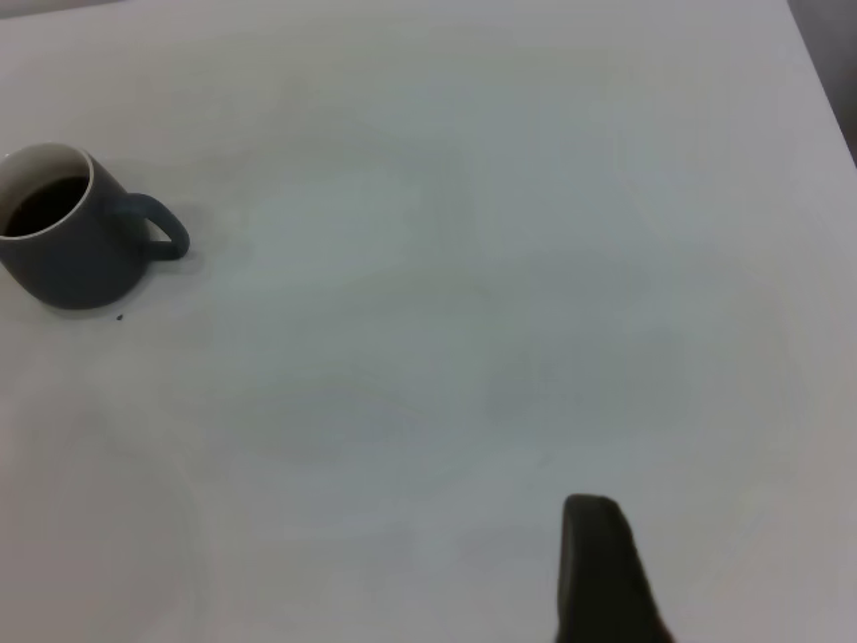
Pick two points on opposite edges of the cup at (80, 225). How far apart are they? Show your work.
True size ≈ 9.6 cm
Edges: (33, 296), (113, 177)
Size in the image = √((113 − 33)² + (296 − 177)²) = 143 px
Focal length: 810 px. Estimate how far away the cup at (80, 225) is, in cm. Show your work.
Depth = focal length × true size / size in the image = 810 × 9.6 / 143 = 54.4 cm
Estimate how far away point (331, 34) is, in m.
0.69
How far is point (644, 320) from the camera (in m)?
0.53
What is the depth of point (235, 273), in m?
0.58
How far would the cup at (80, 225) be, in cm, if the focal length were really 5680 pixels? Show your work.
Depth = focal length × true size / size in the image = 5680 × 9.6 / 143 = 381.3 cm
